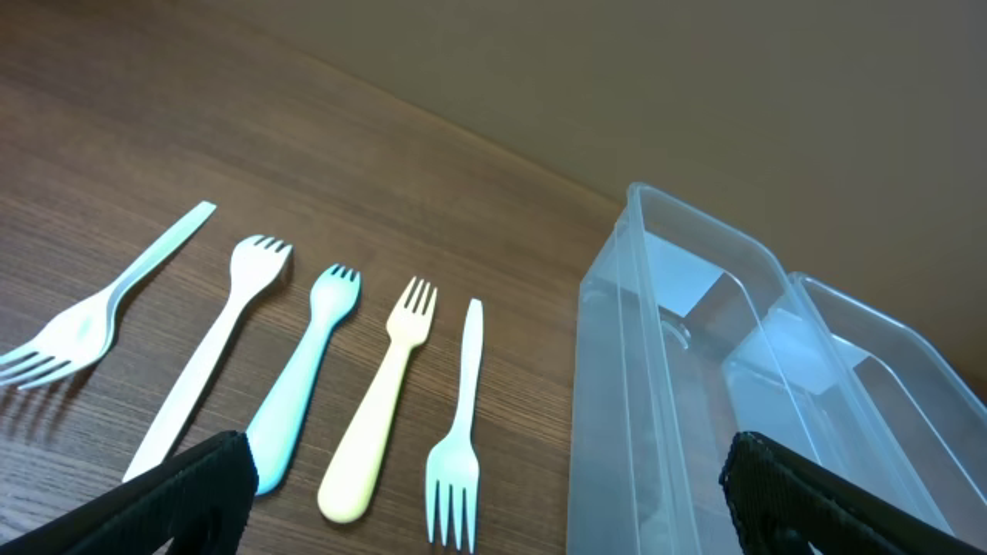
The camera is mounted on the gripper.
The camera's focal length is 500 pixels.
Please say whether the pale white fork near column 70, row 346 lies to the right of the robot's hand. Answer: no
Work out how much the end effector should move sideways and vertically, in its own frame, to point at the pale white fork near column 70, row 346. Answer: left 18.3 centimetres / down 4.9 centimetres
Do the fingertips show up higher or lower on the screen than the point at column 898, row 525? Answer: higher
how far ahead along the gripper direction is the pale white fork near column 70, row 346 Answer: roughly 10.9 centimetres
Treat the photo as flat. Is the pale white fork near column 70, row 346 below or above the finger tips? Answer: above
